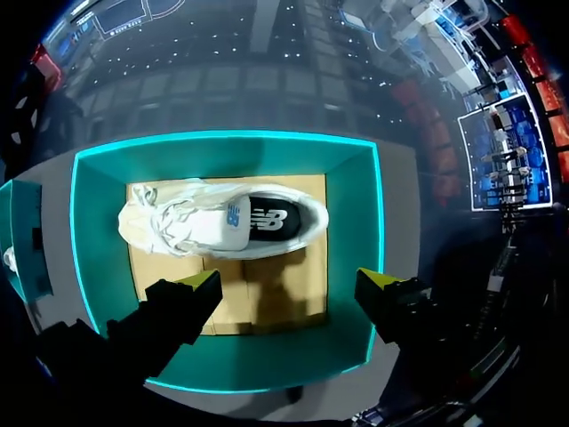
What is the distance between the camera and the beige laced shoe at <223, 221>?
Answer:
7.4 inches
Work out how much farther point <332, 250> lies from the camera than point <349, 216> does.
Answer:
2.0 inches
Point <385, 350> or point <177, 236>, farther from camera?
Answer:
point <385, 350>
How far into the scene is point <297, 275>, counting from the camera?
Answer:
11.8 inches
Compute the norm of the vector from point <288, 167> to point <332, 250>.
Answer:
6.0 inches
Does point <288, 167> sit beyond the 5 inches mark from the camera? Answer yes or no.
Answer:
yes
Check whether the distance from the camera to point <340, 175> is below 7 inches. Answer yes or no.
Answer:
no
